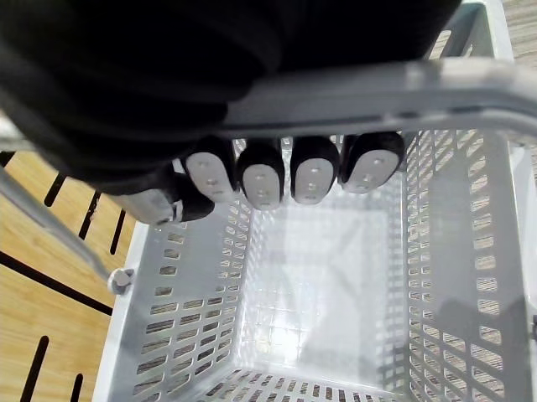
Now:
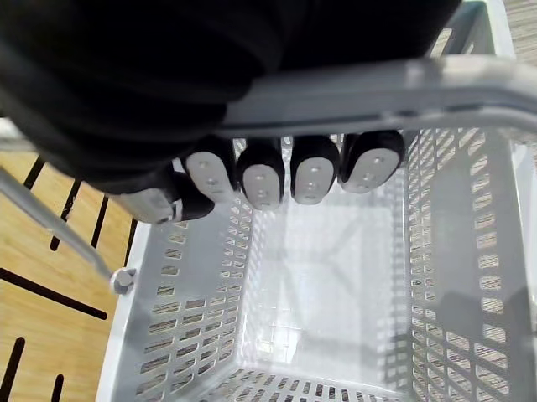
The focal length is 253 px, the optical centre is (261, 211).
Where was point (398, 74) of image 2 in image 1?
on the gripper
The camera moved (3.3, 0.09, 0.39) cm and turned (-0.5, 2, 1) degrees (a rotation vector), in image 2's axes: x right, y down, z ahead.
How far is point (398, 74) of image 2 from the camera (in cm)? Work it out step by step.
Same point in image 1: it moves with the camera, so can't triangulate
Depth ≈ 5.2 cm
